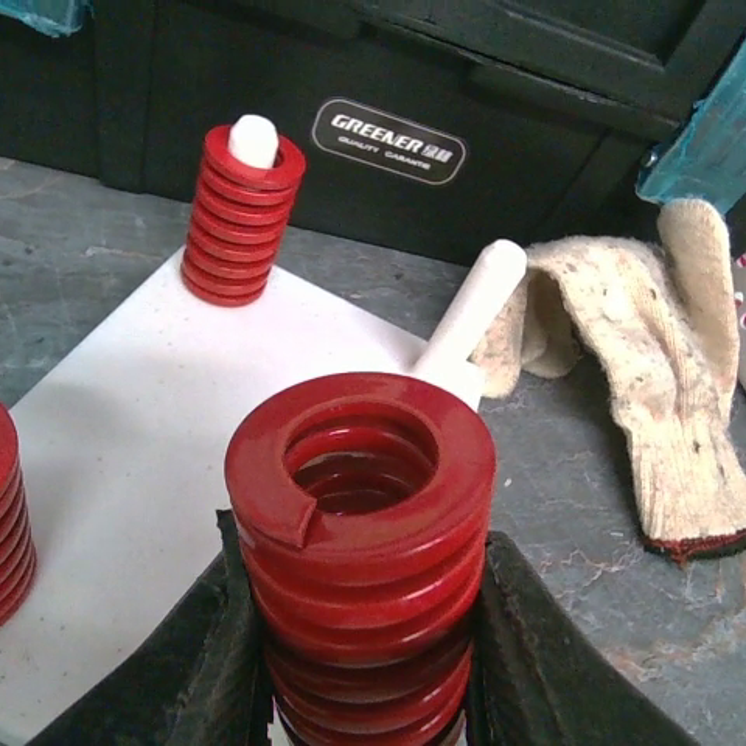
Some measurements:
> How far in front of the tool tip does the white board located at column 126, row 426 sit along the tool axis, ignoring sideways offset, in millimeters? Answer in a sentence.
Along the tool axis, the white board located at column 126, row 426 sits beyond the tool tip by 73 millimeters.
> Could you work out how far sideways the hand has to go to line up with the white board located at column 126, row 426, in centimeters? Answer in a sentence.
Lining my fingers up with the white board located at column 126, row 426 takes a sideways move of 7.1 centimeters to the left.
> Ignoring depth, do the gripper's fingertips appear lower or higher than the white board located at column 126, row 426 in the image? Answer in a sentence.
In the image, the gripper's fingertips appear lower than the white board located at column 126, row 426.
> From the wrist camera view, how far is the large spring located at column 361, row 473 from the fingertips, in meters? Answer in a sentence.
The large spring located at column 361, row 473 sits 0.022 meters from the gripper's fingertips.
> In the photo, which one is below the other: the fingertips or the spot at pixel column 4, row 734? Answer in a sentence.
The spot at pixel column 4, row 734 appears below the fingertips in the photo.
